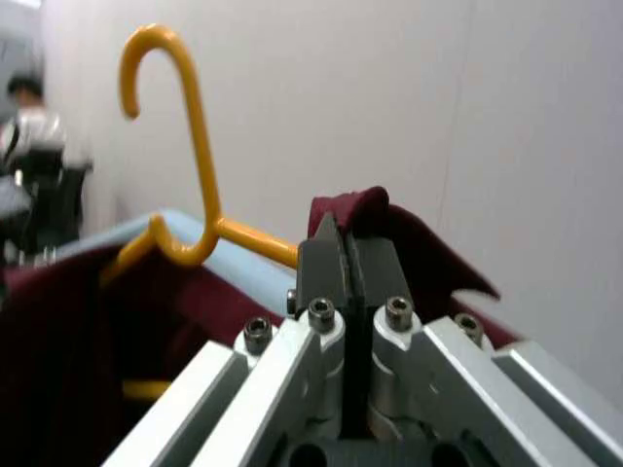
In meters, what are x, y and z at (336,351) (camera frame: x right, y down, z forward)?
(0.008, 0.025, 0.090)

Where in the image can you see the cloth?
(350, 206)

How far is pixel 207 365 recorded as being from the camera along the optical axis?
7.6 cm

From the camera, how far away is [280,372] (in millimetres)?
73

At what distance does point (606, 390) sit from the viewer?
1.526ft

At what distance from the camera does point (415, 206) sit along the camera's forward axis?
0.64 metres

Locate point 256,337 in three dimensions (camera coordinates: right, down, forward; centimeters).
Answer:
(-1.4, 2.1, 8.7)

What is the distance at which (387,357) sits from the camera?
0.294 ft

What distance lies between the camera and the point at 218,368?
0.245 ft

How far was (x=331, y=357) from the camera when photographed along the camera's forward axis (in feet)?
0.29

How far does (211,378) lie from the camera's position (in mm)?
72
